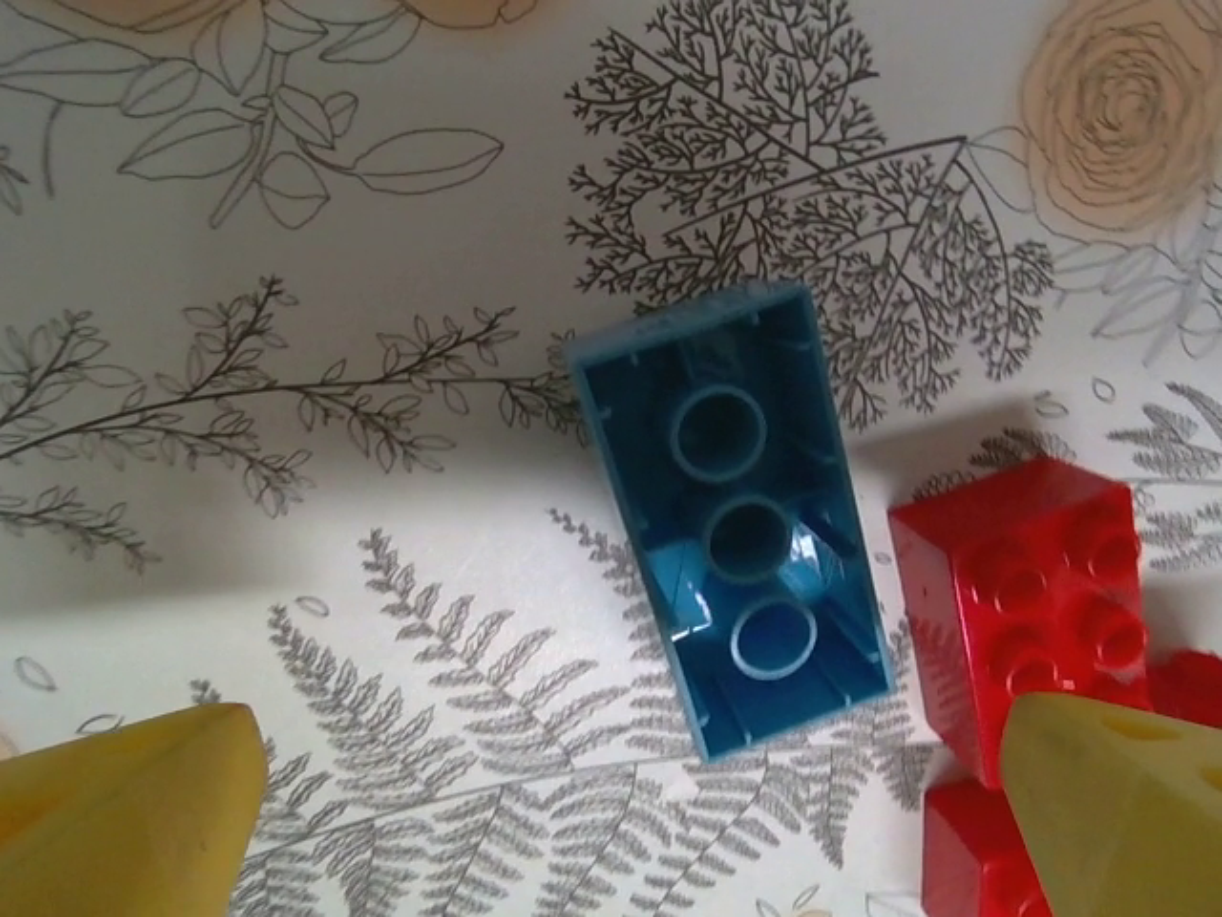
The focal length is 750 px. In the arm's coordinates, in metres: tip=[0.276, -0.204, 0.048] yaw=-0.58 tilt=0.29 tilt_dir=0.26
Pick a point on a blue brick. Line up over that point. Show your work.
Blue brick: at (736, 516)
Where the gripper would land: (590, 615)
Gap right in the picture ~ 0.019 m
Gap up in the picture ~ 0.022 m
Picture right, in the arm's axes = (cos(yaw), sin(yaw)) = (cos(-0.58), sin(-0.58)) = (0.836, -0.548)
Picture up, in the arm's axes = (-sin(yaw), cos(yaw)) = (0.548, 0.836)
Move = gap right * picture right + gap up * picture up = 0.019 * (0.836, -0.548) + 0.022 * (0.548, 0.836) = (0.028, 0.008) m
Target = tip + move = (0.276, -0.204) + (0.028, 0.008) = (0.304, -0.196) m
Length of the move = sqrt(0.028**2 + 0.008**2) = 0.029 m
Lined up to begin with (within 0.02 m)? 0.029 >= 0.02, so no
